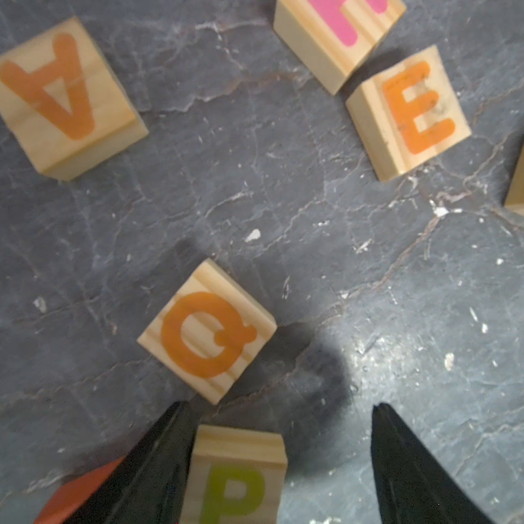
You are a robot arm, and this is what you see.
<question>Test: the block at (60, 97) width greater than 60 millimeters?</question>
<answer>no</answer>
